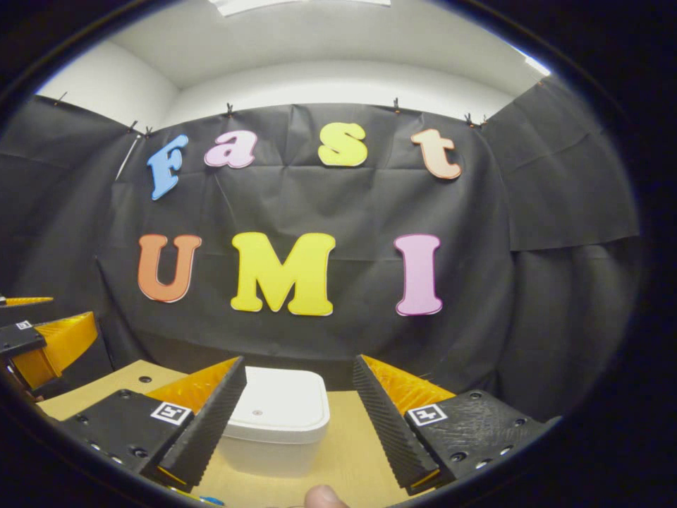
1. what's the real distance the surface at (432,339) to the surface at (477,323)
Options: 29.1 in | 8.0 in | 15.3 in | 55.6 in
8.0 in
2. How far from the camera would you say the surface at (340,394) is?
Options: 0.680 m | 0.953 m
0.680 m
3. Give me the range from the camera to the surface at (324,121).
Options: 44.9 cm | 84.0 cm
84.0 cm
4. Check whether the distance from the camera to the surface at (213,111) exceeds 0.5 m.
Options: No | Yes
Yes
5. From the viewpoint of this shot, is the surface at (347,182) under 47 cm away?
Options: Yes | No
No
